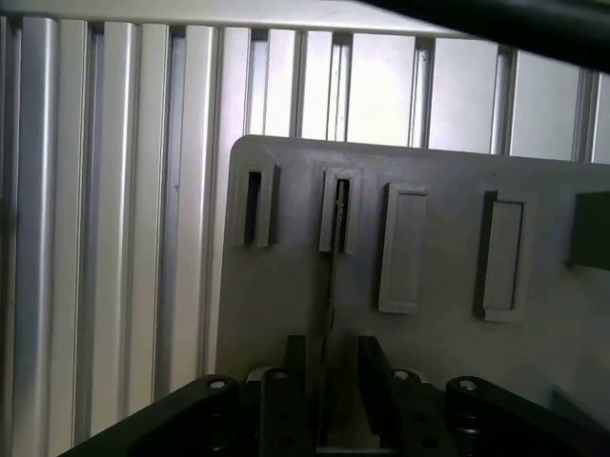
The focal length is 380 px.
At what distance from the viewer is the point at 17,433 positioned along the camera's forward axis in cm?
19.1

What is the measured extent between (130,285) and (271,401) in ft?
0.409

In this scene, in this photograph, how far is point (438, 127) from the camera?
17.9 centimetres

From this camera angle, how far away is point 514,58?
179 mm

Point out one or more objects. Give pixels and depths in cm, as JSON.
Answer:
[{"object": "slotted grey holder", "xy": [340, 211], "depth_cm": 15.1}, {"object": "ribbed aluminium table", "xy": [115, 239], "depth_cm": 18.6}, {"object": "grey fixture plate", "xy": [277, 314], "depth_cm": 17.8}]

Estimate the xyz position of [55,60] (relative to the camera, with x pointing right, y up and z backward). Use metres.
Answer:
(-0.123, 0.085, -0.183)

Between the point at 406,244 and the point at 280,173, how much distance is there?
2.59 inches

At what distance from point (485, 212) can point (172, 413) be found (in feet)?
0.494

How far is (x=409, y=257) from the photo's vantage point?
166 mm

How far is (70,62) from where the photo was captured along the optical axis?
18.3 centimetres

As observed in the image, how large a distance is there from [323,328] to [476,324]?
7.1 centimetres

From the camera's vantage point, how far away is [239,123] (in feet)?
0.600

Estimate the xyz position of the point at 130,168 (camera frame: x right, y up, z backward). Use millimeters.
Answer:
(-87, 32, -185)

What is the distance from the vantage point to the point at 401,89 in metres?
0.180

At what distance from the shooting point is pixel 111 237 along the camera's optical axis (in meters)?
0.186
